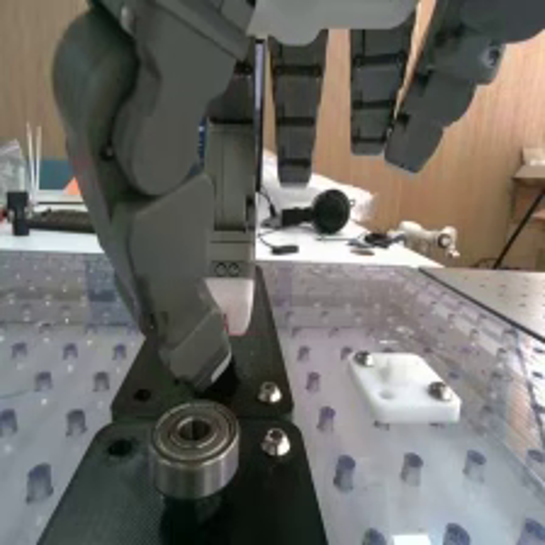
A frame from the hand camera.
Can you tell whether the metal bearing is broader than 10mm? Answer yes or no.
yes
In this image, which is closer: the black plate or the white block?
the black plate
If I'm looking through this camera, how far away is the metal bearing (millimeters)?
~81mm
